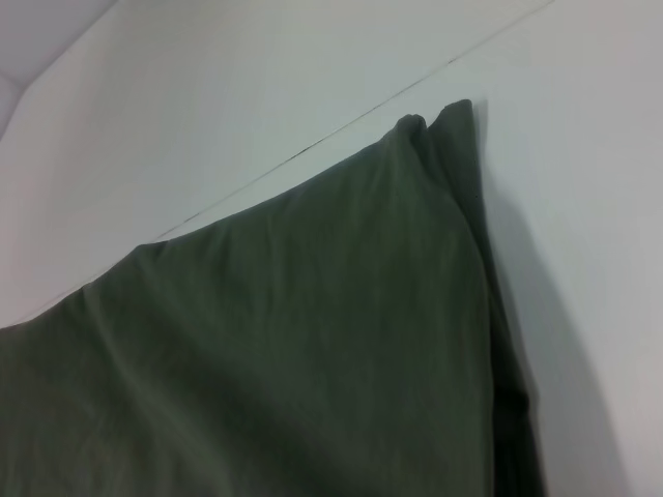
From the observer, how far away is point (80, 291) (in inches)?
20.29

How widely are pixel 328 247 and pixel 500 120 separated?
109mm

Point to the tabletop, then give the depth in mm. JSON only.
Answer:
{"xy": [342, 129], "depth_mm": 403}

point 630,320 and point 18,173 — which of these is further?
point 18,173

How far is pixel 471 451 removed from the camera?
0.233 meters

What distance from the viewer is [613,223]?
0.245m

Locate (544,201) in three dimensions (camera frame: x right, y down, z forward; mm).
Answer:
(89, -22, 271)

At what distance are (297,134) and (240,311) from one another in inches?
5.66

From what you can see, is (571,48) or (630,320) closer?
(630,320)

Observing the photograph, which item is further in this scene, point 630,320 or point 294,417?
point 294,417

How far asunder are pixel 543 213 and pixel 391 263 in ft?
0.243

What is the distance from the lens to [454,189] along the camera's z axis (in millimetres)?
301

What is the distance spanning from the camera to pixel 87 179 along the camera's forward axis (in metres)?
0.680

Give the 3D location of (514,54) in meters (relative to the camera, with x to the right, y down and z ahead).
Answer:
(0.093, -0.103, 0.332)

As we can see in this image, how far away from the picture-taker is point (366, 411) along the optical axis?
27.1cm

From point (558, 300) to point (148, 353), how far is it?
0.262 metres

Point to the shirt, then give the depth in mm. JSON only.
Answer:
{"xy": [311, 343], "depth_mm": 310}

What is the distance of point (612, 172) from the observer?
0.842 feet

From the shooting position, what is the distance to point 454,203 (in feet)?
0.965
